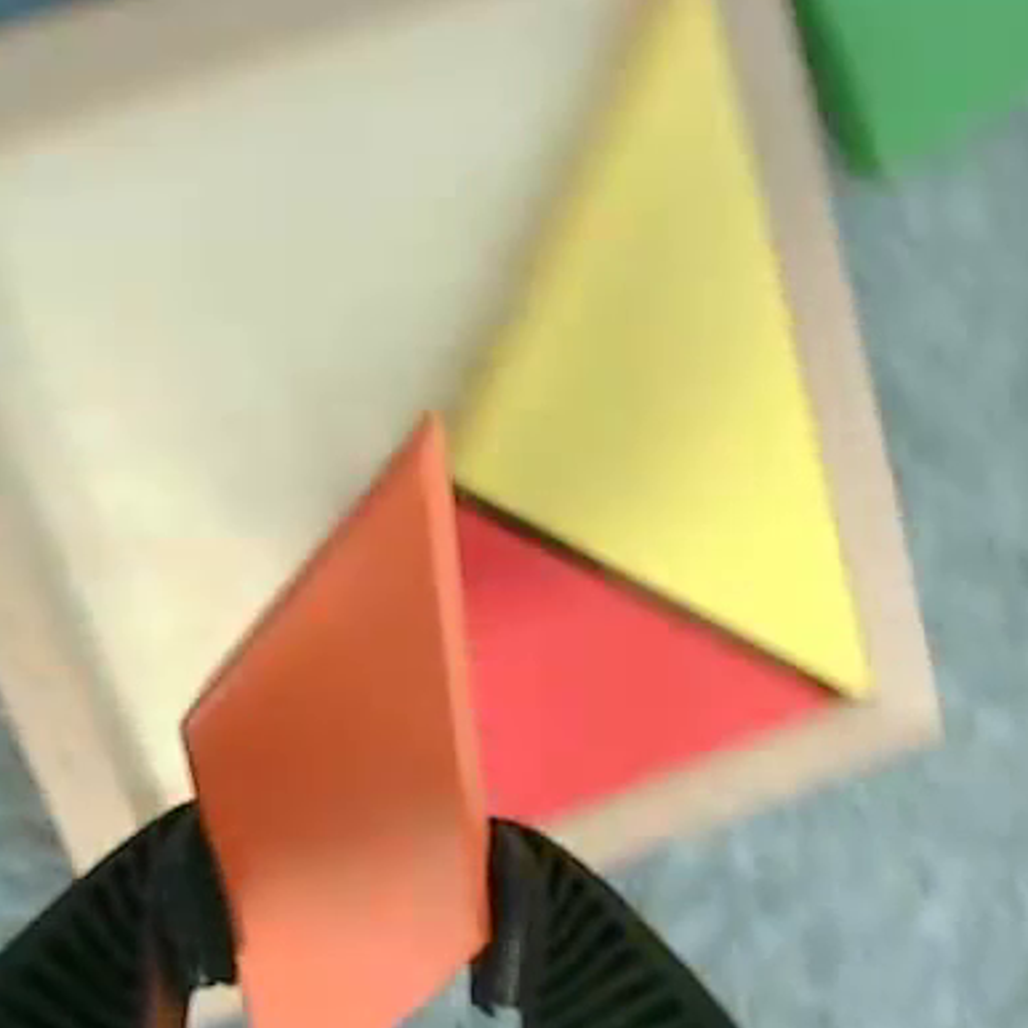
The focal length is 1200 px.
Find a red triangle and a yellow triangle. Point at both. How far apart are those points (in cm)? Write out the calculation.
Red triangle: pixel (603, 688), depth ≈ 16.3 cm
Yellow triangle: pixel (640, 422), depth ≈ 15.6 cm
Difference in the image plane ≈ 3.5 cm
Depth difference = 16.3 − 15.6 = 0.7 cm
Straight-line distance = √(difference in the image plane² + depth difference²) = √(3.5² + 0.7²) = 3.6 cm
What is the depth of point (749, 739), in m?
0.17
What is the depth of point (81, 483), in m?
0.15
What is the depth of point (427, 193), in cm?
15.2
